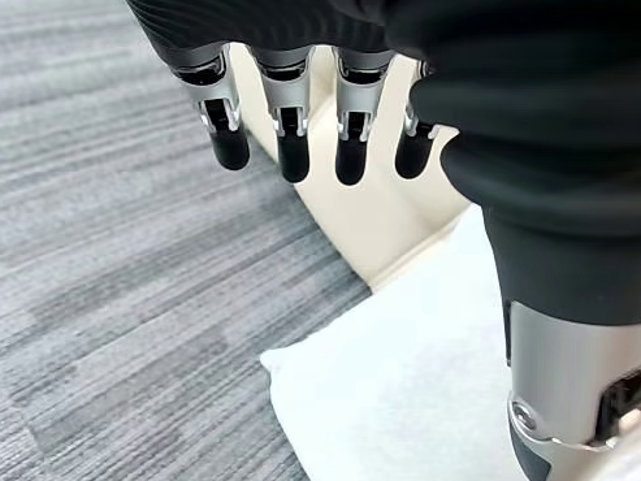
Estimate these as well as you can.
Seen from the camera, the spot at pixel (302, 436) lies at a depth of forty-one centimetres.
The z-distance from the camera to the spot at pixel (276, 203) is sixty centimetres.
The z-distance from the camera to the spot at pixel (342, 381) is thirty-five centimetres.
The spot at pixel (65, 375) is more remote from the camera than the spot at pixel (345, 346) by seven centimetres.
Straight-line distance, the spot at pixel (342, 381) to the spot at pixel (590, 440): thirty centimetres.
Comparing how far the spot at pixel (590, 440) and the spot at pixel (323, 450) are from the camera, the farther is the spot at pixel (323, 450).
